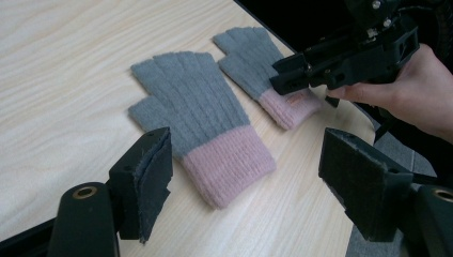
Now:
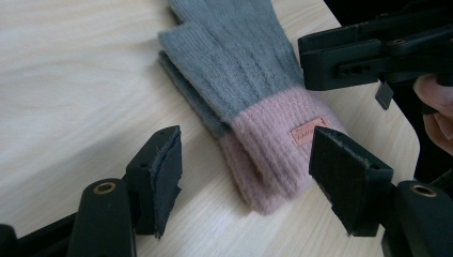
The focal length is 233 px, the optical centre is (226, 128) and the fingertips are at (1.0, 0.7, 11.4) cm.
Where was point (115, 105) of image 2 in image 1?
[103, 155]
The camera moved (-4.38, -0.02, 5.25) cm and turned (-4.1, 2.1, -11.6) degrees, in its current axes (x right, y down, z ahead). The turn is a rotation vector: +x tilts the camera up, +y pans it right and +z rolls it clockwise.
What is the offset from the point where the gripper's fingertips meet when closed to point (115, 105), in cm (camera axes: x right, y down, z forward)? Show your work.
Same point in image 1: (103, 155)
Lens distortion: small
Corrected for the turn = (103, 155) rotated by (4.1, -2.1, 11.6) degrees = (91, 112)
Parallax in x = 91 − 115 = -24 px
Pixels from centre = 91 − 226 = -135 px
Depth = (focal length × move right − pixels from centre × move ahead) / parallax = (233 × (-4.38) − (-135) × 5.25) / (-24) = (-1020.54 − (-708.75)) / (-24) = -311.79 / (-24) = 13.0 cm
Right of the camera = (x − centre x) × depth / focal length = (115 − 226) × 13.0 / 233 = -6.2 cm
Down from the camera = (y − centre y) × depth / focal length = (105 − 128) × 13.0 / 233 = -1.3 cm
From the fingertips = (right, down, depth) − fingertips = (-6.2, -1.3, 13.0) − (1.0, 0.7, 11.4) = (-7.2, -2.0, 1.6) cm
Between the fingers? no
